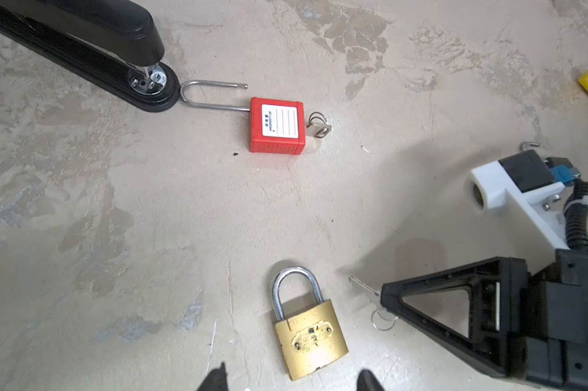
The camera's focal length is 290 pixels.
[request] Which side of the black stapler at 88,29, right or left in the camera view, faces away from the brass padlock at 310,334? Answer in JSON.
[reply] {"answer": "left"}
[request] In a mirror-image copy of the picture, is the brass padlock at 310,334 farther right than the black stapler at 88,29? Answer in JSON.
[reply] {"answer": "no"}
